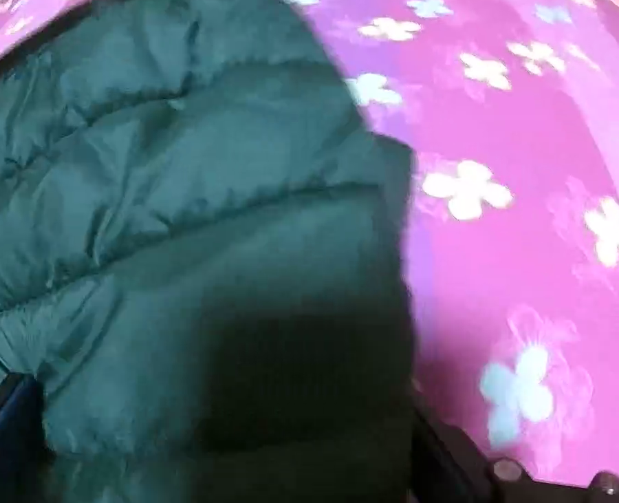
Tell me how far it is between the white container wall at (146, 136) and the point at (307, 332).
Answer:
I'd need a view that shows the white container wall, and this one doesn't.
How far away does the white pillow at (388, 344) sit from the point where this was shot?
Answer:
I can't find the white pillow in this picture.
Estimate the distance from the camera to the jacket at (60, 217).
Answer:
From where the picture was taken, the jacket at (60, 217) is about 9.0 cm away.
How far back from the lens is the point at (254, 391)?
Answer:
The point at (254, 391) lies at roughly 7.7 cm from the camera.
